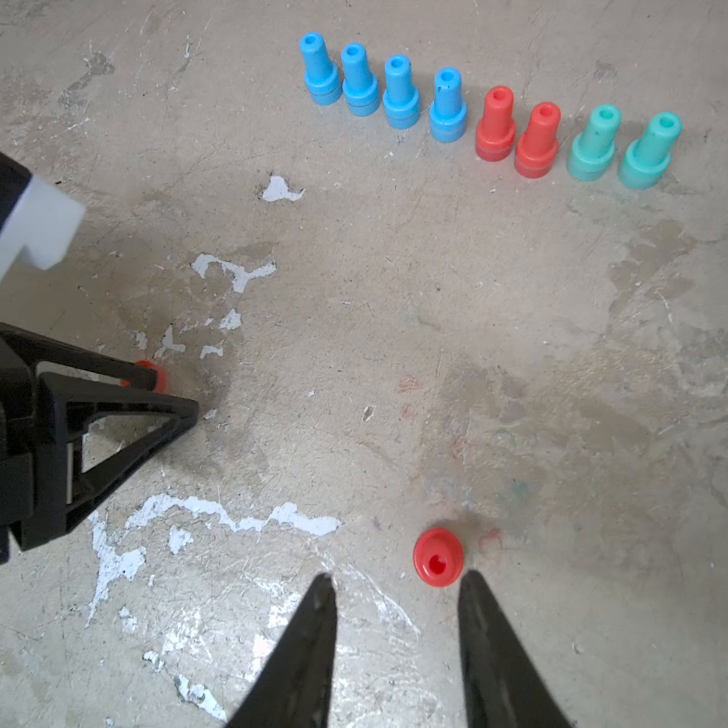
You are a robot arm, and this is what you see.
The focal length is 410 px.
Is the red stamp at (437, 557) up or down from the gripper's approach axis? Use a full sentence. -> For pointing at the red stamp at (437, 557), the required vertical shift in the end effector's frame is down.
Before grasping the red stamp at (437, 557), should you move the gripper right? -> yes
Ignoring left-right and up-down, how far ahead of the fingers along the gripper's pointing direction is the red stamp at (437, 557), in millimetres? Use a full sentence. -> The along-axis distance from the fingertips to the red stamp at (437, 557) works out to 71 mm.
